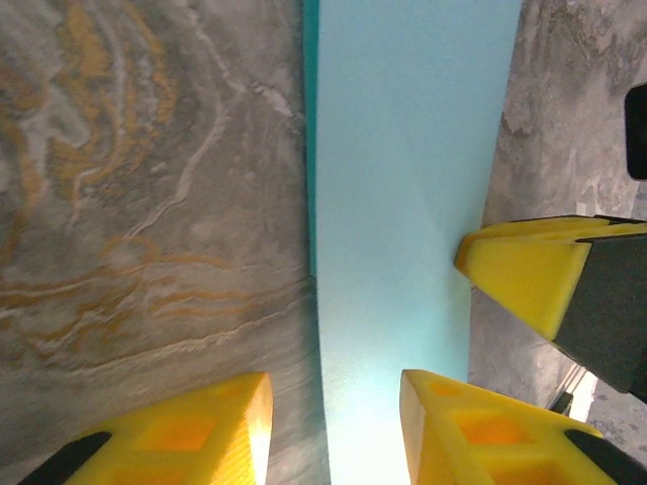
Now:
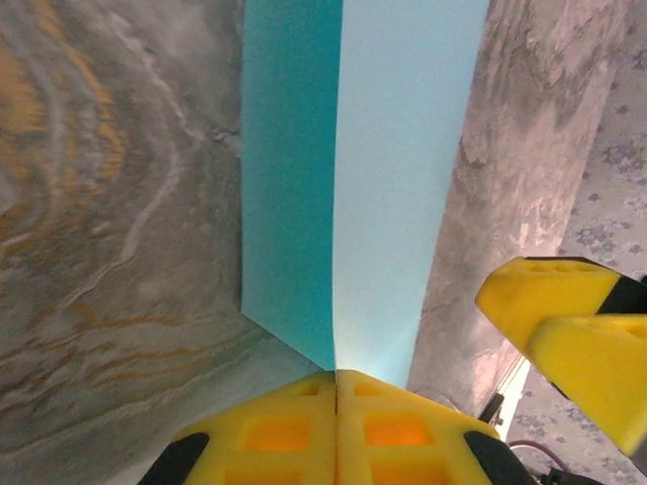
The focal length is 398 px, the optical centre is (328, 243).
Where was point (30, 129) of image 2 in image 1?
[99, 74]
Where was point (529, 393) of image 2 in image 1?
[602, 397]
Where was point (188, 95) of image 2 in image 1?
[229, 49]
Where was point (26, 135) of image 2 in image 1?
[96, 80]
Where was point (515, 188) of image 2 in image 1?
[566, 163]
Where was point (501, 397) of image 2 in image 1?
[570, 396]
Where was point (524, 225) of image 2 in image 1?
[580, 205]
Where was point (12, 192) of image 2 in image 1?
[86, 129]
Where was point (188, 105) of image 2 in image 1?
[229, 58]
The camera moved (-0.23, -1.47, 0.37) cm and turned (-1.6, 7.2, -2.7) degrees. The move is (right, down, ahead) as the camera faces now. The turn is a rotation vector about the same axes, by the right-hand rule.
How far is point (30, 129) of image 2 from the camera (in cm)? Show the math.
Same point in image 1: (99, 74)
Lens distortion: small
Corrected for the turn = (99, 74) rotated by (1.6, -7.2, 2.7) degrees = (33, 32)
Shift in y = 32 - 129 = -97 px
Pixels from centre = 32 - 243 = -211 px
Depth = (focal length * move down - pixels from centre * move ahead) / shift = (398 * (-1.47) - (-211) * 0.37) / (-97) = (-585.06 - (-78.07)) / (-97) = -506.99 / (-97) = 5.2 cm
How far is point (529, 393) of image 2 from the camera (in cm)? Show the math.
Same point in image 1: (602, 397)
Lens distortion: small
Corrected for the turn = (602, 397) rotated by (1.6, -7.2, 2.7) degrees = (525, 384)
Shift in y = 384 - 393 = -9 px, too small to triangulate
Depth ~ 67.4 cm
